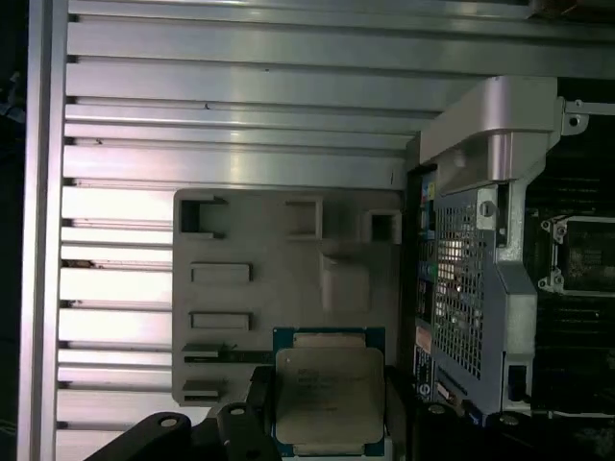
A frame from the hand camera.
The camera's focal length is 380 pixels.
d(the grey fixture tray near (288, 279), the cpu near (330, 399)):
9 in.
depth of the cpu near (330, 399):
6 in.
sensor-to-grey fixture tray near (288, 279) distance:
14 in.
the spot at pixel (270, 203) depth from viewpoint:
14 in.
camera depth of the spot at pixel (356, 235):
14 in.
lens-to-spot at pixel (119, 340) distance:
15 in.
